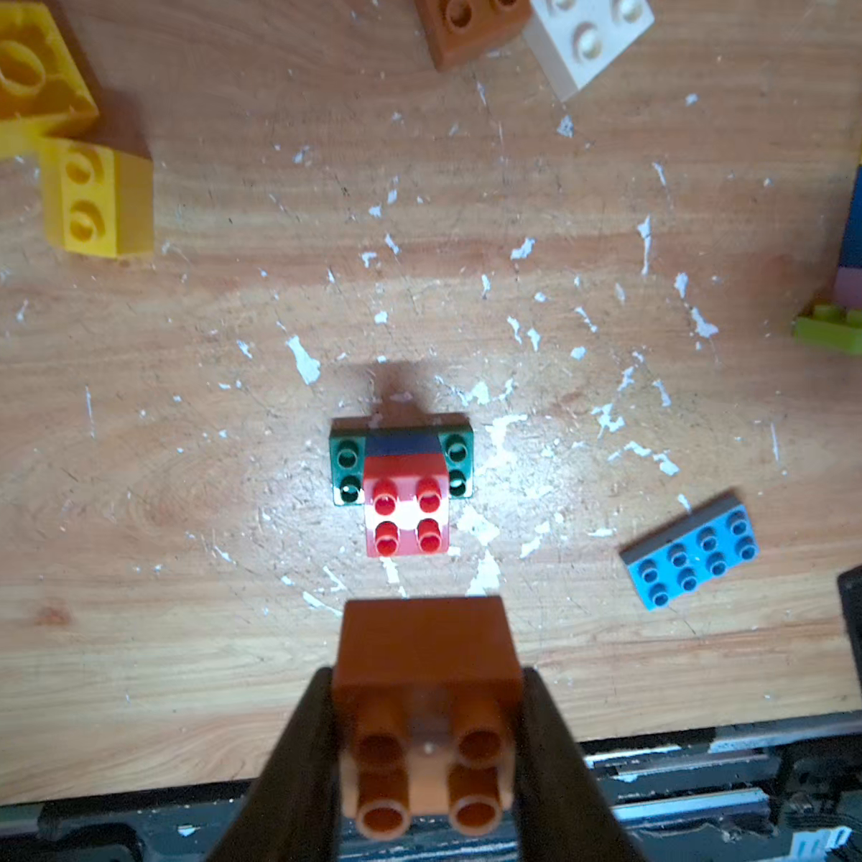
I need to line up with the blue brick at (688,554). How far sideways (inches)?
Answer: 5.3 in to the right, approximately.
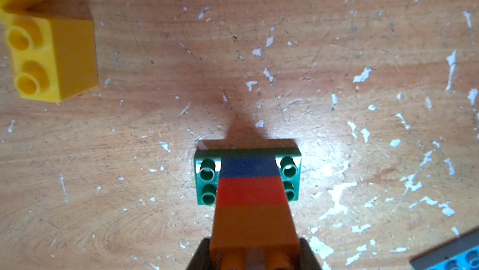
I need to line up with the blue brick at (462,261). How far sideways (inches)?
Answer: 6.4 in to the right, approximately.
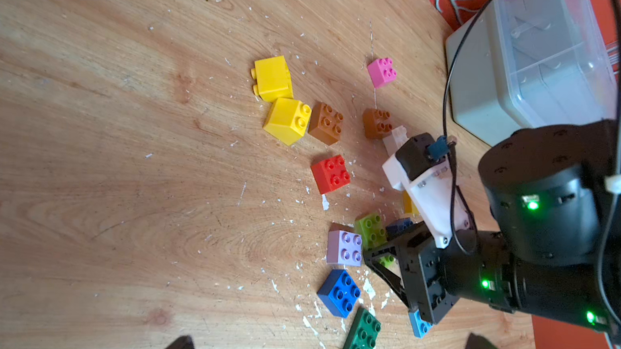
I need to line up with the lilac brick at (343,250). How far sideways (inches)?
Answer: 0.7 in to the right, approximately.
